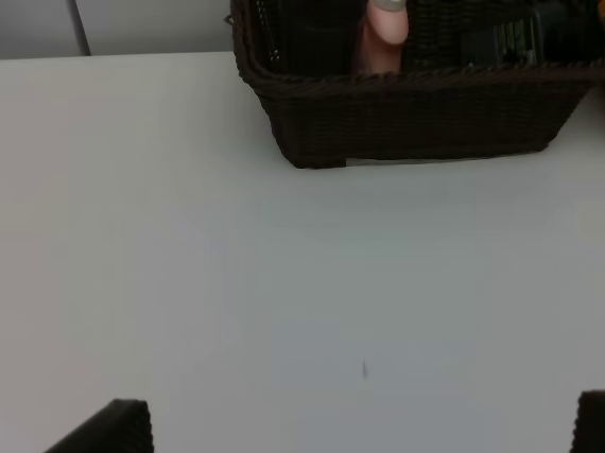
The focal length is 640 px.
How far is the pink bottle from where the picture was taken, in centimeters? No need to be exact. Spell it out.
fifty-one centimetres

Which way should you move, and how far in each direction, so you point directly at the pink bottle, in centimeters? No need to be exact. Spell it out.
right by three centimetres, up by four centimetres

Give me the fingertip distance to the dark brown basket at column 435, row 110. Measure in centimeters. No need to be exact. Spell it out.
thirty-nine centimetres

